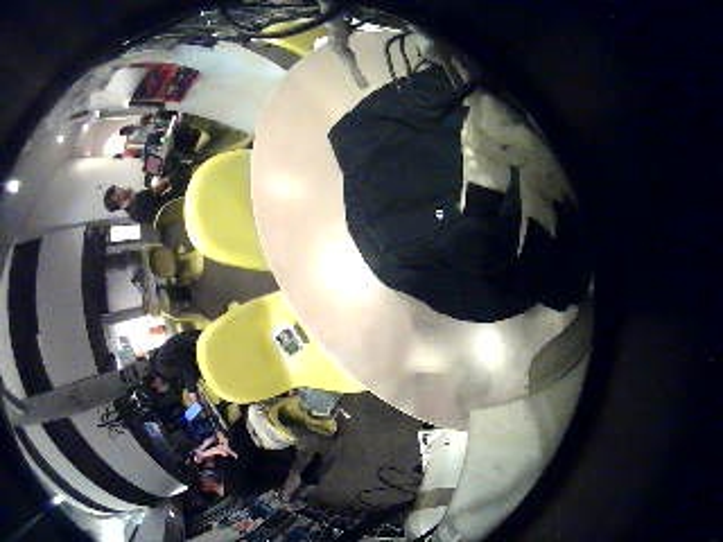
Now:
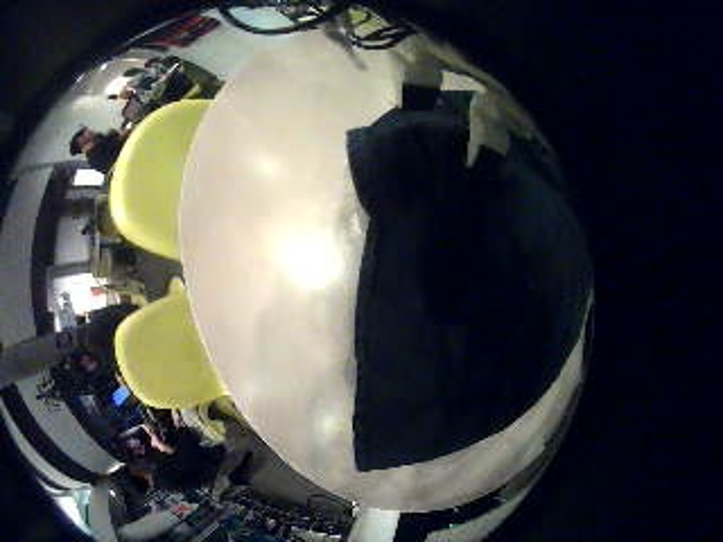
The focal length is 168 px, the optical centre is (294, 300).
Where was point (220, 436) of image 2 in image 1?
[291, 438]
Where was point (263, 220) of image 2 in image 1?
[314, 218]
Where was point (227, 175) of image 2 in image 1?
[286, 201]
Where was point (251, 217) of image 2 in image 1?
[308, 219]
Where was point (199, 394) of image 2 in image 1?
[273, 387]
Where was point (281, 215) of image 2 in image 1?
[323, 213]
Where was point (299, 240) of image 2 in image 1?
[334, 222]
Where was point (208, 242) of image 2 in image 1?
[285, 239]
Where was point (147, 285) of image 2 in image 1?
[207, 313]
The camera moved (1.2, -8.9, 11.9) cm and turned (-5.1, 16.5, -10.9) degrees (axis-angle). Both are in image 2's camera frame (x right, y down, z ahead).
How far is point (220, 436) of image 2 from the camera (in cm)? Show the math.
Match in image 1: (291, 438)
Lens distortion: too large to triangulate
Estimated depth ≈ 90.7 cm
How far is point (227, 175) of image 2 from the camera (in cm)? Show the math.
Match in image 1: (286, 201)
Lens distortion: too large to triangulate
Estimated depth ≈ 13.6 cm
